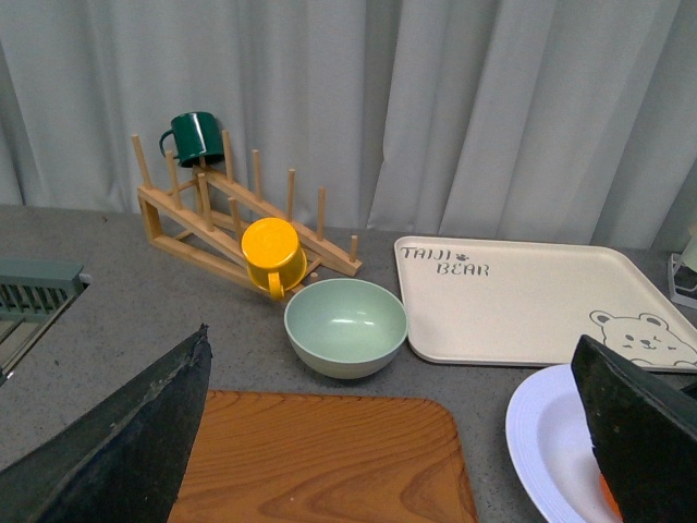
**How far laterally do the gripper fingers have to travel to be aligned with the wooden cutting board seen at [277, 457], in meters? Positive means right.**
-0.073

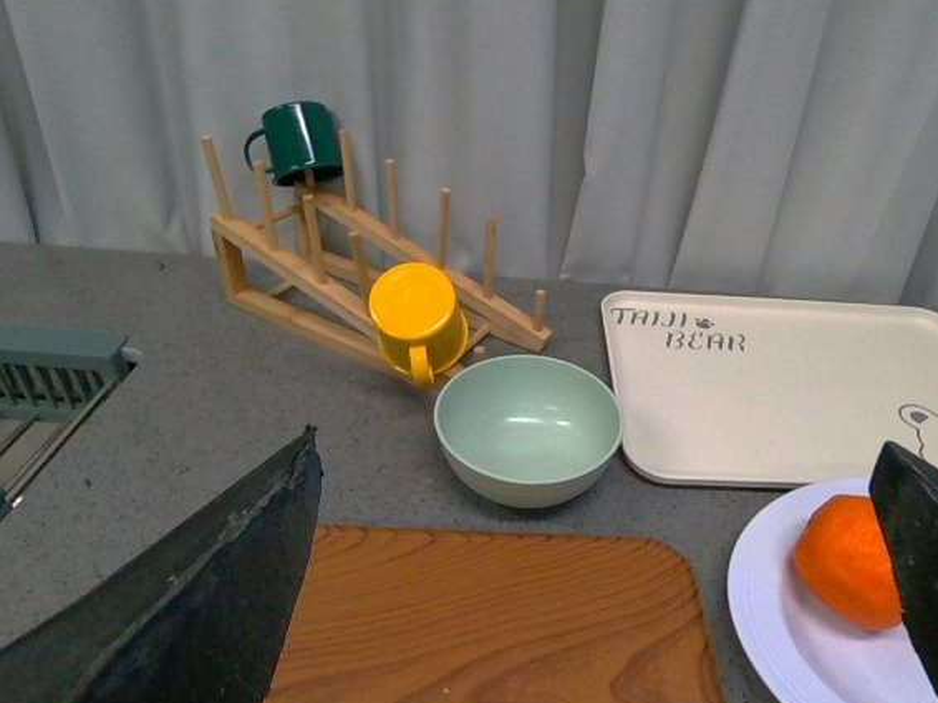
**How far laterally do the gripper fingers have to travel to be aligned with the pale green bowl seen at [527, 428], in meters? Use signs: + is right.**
-0.011

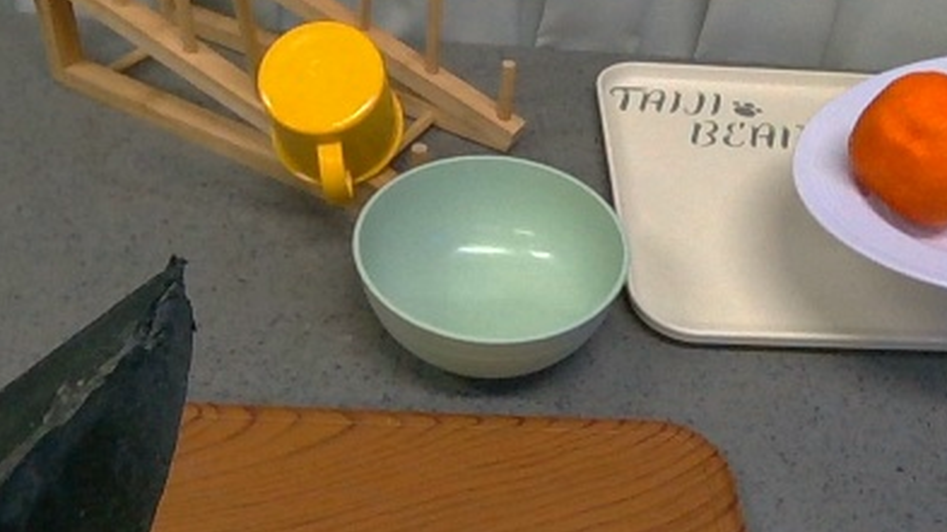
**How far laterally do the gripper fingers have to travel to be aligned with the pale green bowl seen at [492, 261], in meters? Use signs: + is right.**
-0.011

